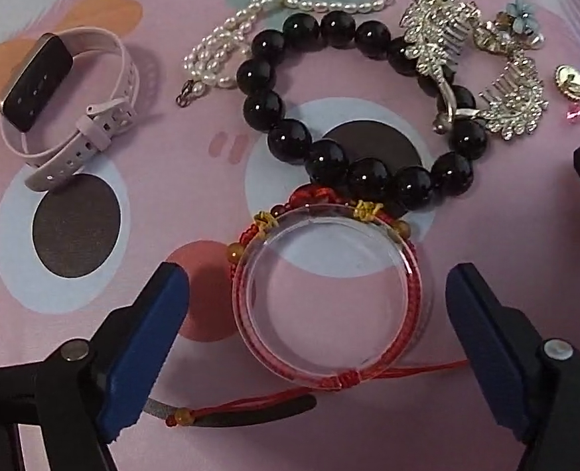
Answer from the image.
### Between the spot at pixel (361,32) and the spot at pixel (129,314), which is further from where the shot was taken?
The spot at pixel (361,32).

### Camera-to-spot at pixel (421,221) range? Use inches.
Approximately 5.5in.

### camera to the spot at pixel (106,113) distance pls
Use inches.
Approximately 5.5in.

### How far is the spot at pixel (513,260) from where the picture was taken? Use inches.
Approximately 5.2in.

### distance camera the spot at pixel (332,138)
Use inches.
Approximately 5.9in.

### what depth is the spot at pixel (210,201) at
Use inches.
Approximately 5.7in.

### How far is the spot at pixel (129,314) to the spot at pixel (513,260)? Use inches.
Approximately 5.0in.

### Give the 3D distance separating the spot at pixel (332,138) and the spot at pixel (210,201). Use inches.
Approximately 2.0in.

